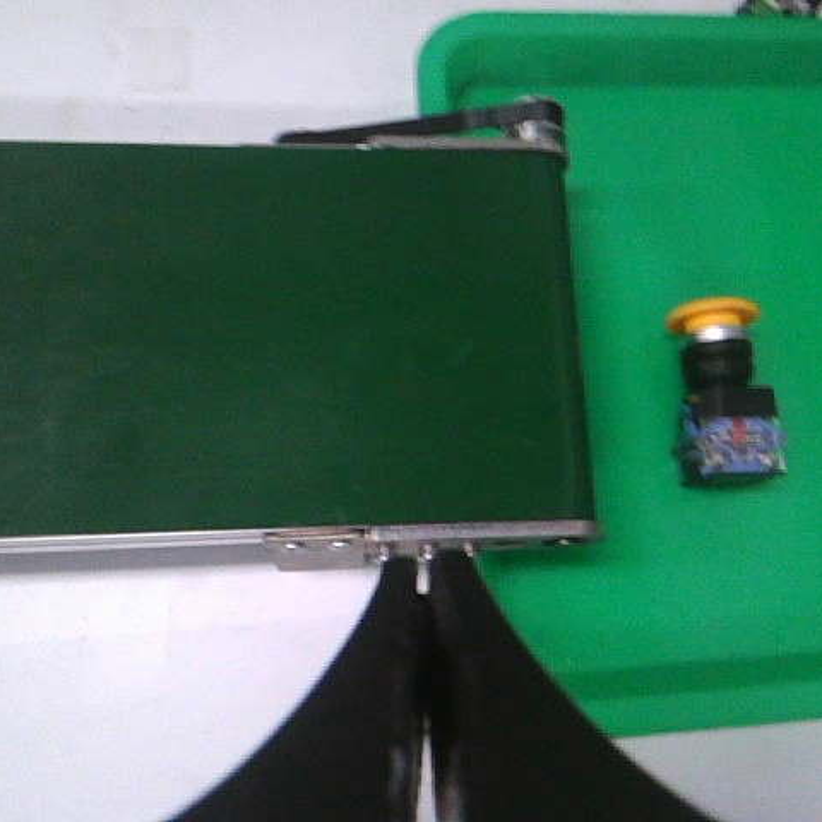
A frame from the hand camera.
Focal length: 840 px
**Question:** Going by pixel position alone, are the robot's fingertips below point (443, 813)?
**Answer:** no

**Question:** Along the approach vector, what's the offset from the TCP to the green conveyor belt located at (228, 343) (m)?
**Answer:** 0.182

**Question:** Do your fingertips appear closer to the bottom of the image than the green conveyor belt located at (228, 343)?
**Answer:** yes

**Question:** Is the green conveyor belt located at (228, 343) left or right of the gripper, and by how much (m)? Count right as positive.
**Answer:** -0.073

